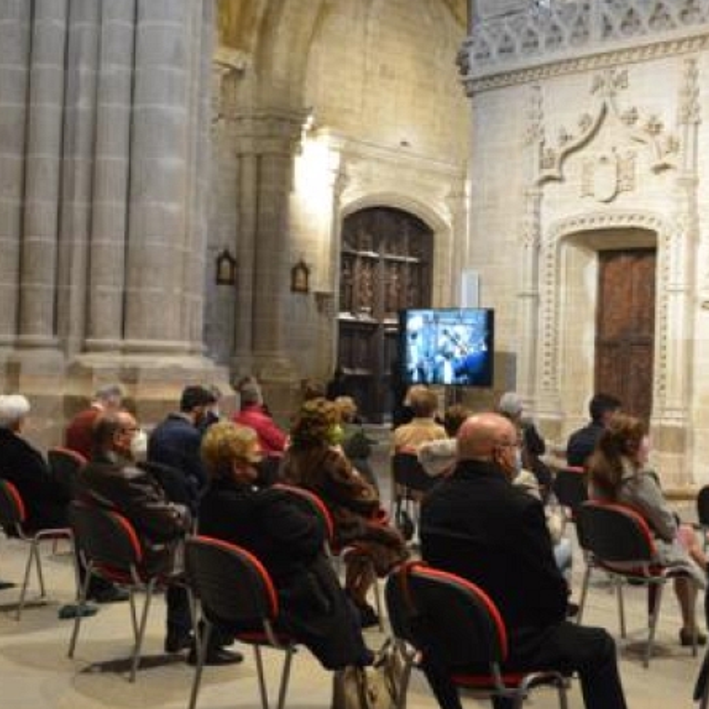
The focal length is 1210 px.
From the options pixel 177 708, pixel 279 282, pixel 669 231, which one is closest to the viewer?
pixel 177 708

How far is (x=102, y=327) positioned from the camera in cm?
1101

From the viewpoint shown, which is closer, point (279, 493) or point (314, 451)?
point (279, 493)

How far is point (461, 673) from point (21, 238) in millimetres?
8460

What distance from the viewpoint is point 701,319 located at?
13.5 metres

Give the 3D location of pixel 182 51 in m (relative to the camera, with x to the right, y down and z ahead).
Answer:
(-1.58, -2.77, 11.15)

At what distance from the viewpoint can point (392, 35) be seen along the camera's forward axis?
2298cm

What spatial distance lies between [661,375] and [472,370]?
2.25 meters

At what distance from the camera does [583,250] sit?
15.0m

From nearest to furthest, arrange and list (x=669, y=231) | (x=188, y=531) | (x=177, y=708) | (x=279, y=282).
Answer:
(x=177, y=708) → (x=188, y=531) → (x=669, y=231) → (x=279, y=282)

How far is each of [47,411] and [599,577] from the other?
516cm

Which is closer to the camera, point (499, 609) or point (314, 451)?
point (499, 609)

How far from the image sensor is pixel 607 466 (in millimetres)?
6004

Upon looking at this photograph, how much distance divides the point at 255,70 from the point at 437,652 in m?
18.2

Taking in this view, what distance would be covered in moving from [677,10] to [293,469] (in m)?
9.75

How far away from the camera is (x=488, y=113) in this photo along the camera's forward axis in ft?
50.9

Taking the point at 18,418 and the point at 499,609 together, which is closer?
the point at 499,609

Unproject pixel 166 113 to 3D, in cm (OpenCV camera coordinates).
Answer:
(-172, -219, 1107)

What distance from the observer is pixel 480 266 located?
1558 centimetres

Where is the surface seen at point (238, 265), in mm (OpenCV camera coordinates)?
(-2015, -1544, 20968)

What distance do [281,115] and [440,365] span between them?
7.74m

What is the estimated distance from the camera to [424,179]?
23427 mm

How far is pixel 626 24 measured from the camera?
1400 centimetres
